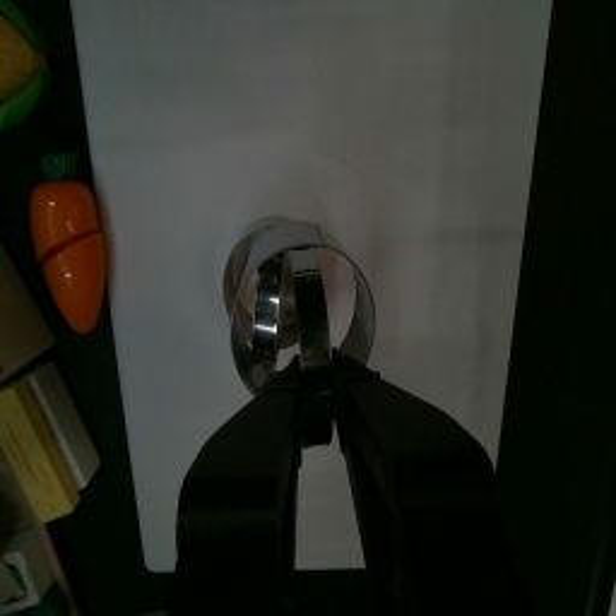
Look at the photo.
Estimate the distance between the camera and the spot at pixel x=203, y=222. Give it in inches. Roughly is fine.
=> 9 in
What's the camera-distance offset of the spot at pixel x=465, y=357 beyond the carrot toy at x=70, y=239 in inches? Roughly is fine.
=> 2 in
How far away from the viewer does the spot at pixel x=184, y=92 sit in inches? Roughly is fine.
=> 9 in
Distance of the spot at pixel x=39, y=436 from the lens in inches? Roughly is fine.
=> 10 in
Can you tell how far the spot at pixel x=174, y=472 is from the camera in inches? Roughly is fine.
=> 11 in
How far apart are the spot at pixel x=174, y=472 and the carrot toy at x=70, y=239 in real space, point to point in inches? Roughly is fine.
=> 6 in
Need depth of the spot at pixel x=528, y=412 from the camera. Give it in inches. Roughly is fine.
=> 11 in
